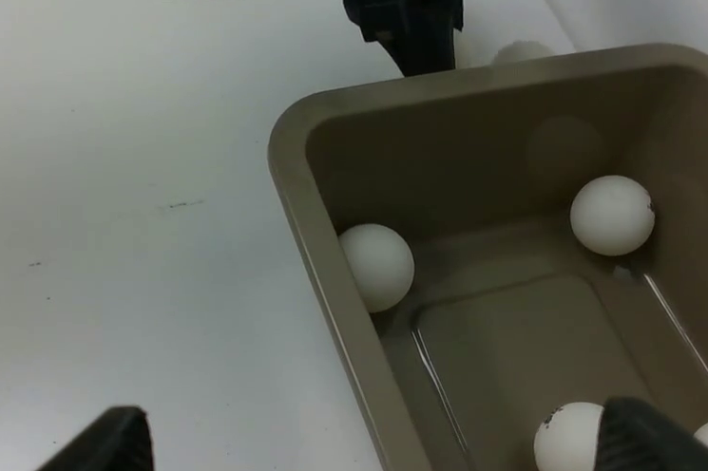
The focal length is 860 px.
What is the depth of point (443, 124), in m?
0.375
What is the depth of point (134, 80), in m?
0.453
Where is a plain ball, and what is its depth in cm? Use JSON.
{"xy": [379, 254], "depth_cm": 37.8}
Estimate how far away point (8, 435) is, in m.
0.338
